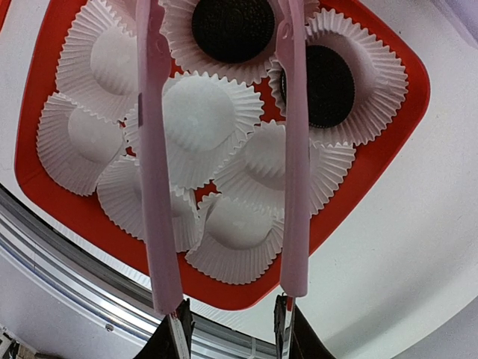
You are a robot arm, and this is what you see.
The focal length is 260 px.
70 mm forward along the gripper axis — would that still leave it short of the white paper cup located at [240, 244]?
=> yep
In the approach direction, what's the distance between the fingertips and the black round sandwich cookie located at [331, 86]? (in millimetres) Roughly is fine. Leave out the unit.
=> 72
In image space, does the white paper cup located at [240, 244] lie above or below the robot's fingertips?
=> above
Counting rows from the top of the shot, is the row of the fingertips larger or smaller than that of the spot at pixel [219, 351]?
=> smaller
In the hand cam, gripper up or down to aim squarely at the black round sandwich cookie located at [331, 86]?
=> up
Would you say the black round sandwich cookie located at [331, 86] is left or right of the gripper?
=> right
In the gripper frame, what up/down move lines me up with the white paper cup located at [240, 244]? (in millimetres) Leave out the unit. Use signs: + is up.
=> -41
